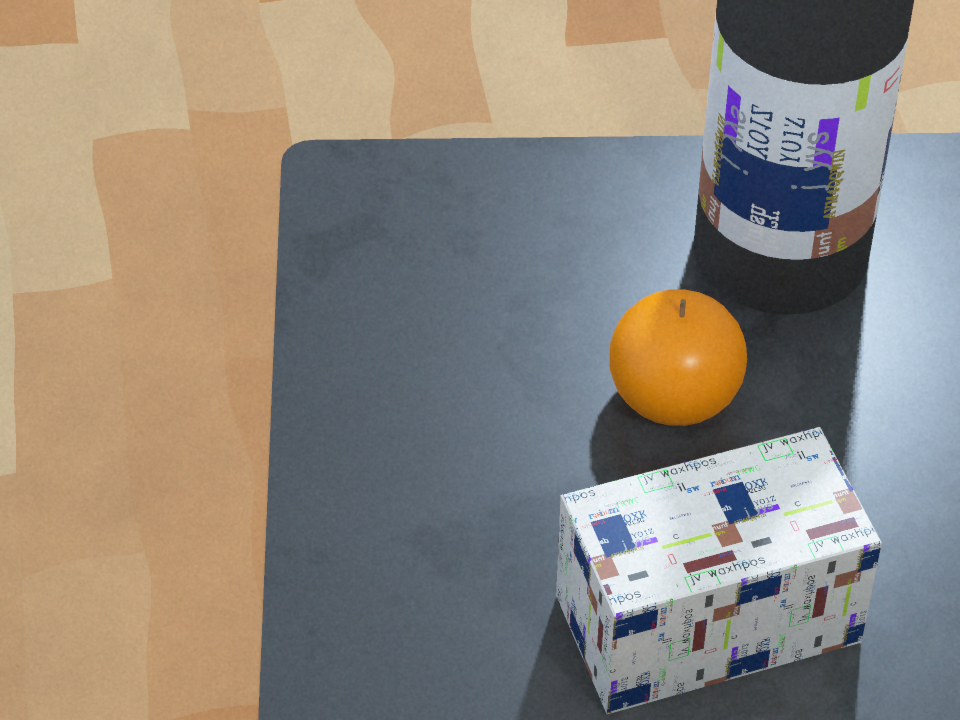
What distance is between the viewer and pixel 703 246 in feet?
4.223

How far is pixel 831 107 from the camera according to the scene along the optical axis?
1175mm

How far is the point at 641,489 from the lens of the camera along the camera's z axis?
1117mm

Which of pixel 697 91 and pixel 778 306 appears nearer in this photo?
pixel 778 306

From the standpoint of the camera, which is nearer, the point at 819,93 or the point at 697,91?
the point at 819,93

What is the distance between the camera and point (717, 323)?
1.204 metres

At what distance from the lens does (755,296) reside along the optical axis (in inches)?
50.29

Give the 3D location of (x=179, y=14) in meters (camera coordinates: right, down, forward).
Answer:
(-0.163, -0.188, 1.422)

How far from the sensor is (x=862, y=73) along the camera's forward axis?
1165 millimetres

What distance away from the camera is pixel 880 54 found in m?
1.162

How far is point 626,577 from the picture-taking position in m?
1.087

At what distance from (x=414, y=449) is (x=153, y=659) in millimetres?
163

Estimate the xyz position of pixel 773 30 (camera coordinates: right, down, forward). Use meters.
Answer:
(0.129, -0.145, 1.148)

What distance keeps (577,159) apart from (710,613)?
1.089 feet

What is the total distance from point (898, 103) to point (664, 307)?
24.5 cm

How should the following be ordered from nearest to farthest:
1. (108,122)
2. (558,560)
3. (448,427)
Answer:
(558,560)
(448,427)
(108,122)

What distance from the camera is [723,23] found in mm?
1178

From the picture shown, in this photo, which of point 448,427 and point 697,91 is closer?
point 448,427

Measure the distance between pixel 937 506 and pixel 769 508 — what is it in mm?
130

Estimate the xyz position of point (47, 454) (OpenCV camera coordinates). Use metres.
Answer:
(-0.203, 0.044, 1.225)

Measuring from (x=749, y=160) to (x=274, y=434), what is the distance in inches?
10.11

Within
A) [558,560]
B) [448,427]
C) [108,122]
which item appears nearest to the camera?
[558,560]

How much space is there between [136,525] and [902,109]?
1.535 feet
